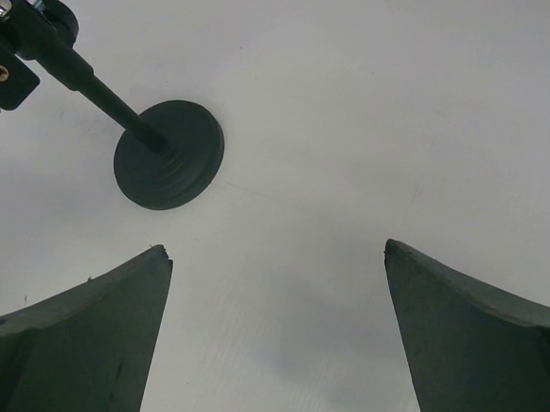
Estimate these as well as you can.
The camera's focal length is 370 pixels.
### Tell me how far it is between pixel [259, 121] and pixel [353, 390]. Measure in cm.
24 centimetres.

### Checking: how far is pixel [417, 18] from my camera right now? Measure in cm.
34 centimetres.

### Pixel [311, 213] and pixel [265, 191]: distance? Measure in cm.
5 centimetres.

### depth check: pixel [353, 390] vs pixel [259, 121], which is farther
Pixel [259, 121].

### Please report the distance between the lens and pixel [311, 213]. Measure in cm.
30 centimetres.

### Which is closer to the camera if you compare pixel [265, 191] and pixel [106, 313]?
Pixel [106, 313].

